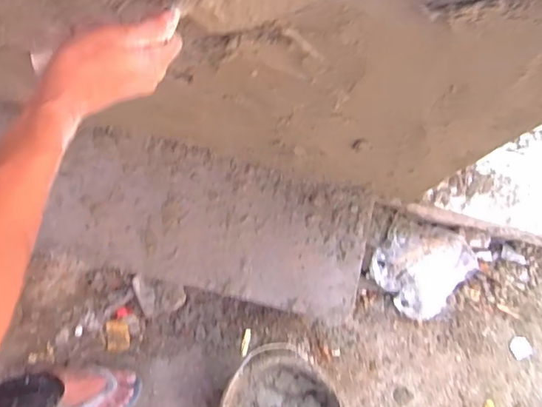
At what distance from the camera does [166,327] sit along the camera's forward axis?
1.207 metres

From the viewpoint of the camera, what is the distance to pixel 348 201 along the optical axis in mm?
1128

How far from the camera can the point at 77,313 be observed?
1216 mm

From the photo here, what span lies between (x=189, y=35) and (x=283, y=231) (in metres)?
0.553

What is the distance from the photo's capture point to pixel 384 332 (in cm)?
122.9

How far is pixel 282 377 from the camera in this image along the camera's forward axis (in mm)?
1061

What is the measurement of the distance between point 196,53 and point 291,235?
532mm

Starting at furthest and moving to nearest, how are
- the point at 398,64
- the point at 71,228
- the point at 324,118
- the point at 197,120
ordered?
the point at 71,228 → the point at 197,120 → the point at 324,118 → the point at 398,64

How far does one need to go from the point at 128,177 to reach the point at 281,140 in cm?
38.8

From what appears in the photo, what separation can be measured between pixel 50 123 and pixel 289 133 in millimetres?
525

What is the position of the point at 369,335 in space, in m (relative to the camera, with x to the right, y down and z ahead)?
(0.240, 0.322, 1.228)

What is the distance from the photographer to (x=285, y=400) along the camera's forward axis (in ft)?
3.486

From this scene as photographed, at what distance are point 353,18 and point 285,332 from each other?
0.851 meters

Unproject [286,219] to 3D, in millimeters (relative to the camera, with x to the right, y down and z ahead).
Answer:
(35, 36, 1131)

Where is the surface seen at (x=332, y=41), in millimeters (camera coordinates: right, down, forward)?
(68, -181, 561)

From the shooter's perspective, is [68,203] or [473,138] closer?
[473,138]

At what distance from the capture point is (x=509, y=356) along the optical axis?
3.992ft

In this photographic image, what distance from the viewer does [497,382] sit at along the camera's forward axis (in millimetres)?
1204

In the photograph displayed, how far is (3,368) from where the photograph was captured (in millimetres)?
1169

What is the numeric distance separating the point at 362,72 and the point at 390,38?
0.087 m

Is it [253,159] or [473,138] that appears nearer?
[473,138]

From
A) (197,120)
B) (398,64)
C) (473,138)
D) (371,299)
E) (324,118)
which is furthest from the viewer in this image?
(371,299)

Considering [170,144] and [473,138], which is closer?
[473,138]
